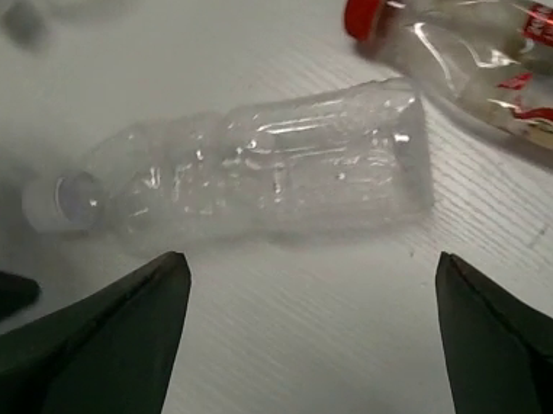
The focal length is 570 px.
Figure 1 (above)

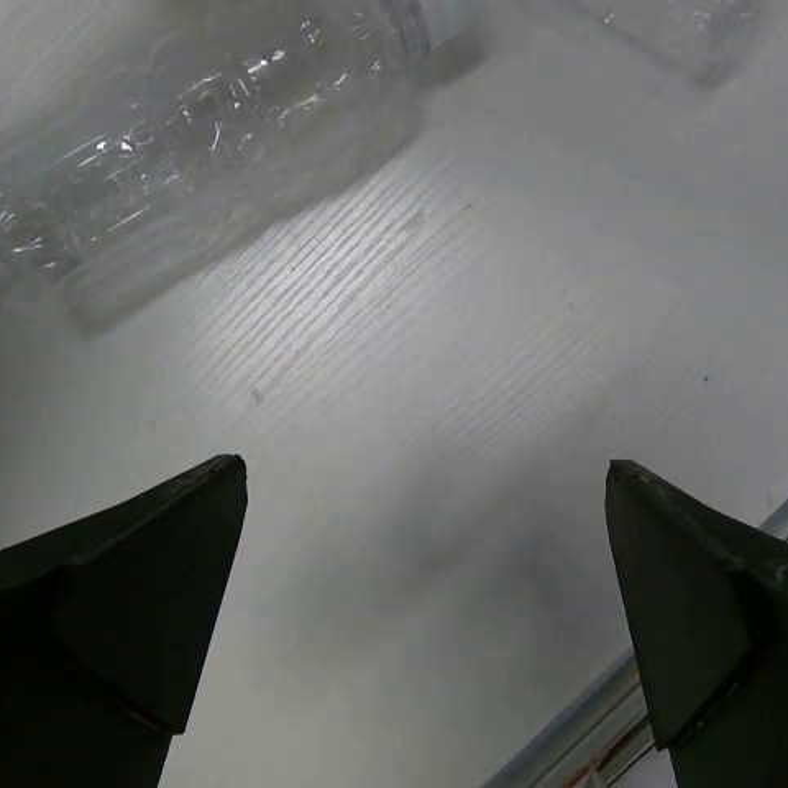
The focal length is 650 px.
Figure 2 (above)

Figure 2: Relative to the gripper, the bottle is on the left.
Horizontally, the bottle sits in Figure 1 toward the right.
